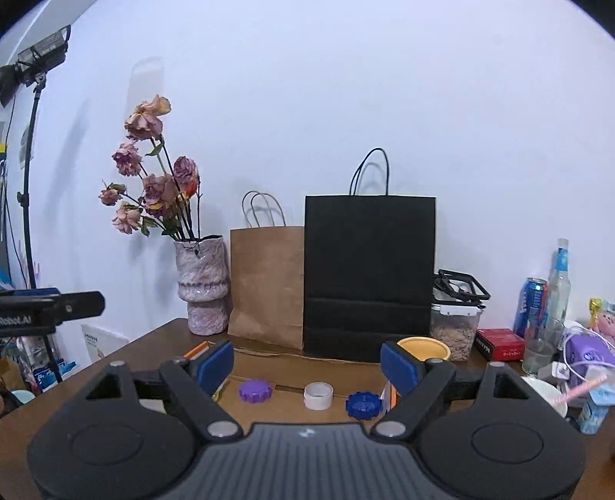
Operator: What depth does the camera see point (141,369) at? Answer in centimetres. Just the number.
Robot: 50.3
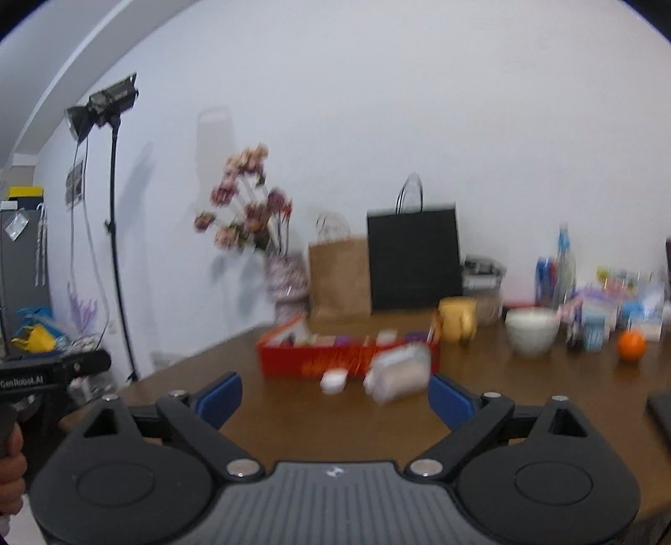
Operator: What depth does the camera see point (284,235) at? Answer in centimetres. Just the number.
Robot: 105.2
